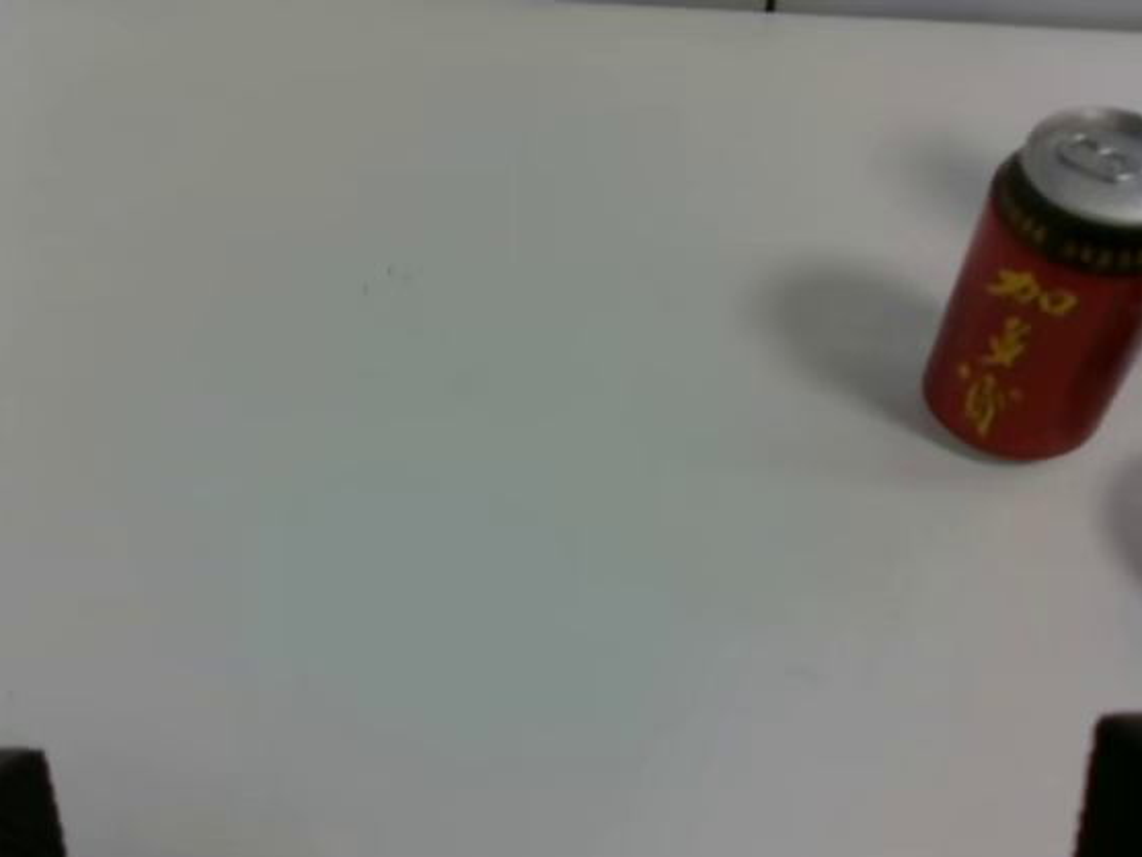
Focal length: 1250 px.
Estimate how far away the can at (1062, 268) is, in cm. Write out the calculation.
Actual span: about 12.4 cm
Opposite edges: (995, 455), (1120, 111)
Apparent span = sqrt((1120 - 995)^2 + (455 - 111)^2) = 366 px
Distance = focal length * actual span / apparent span = 1250 * 12.4 / 366 = 42.3 cm
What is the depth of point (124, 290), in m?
0.53
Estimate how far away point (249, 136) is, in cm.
59.6
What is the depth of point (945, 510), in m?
0.45
